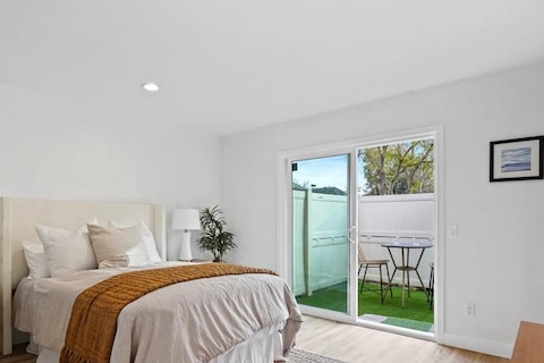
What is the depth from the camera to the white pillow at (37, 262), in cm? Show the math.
Edges: (31, 241), (39, 278)
Physical span across the view ≈ 32.7 cm
Span in pixels = √((39 - 31)² + (278 - 241)²) = 38 px
Focal length ≈ 360 px
Distance from the camera = focal length × physical span / span in pixels = 360 × 32.7 / 38 = 309.8 cm
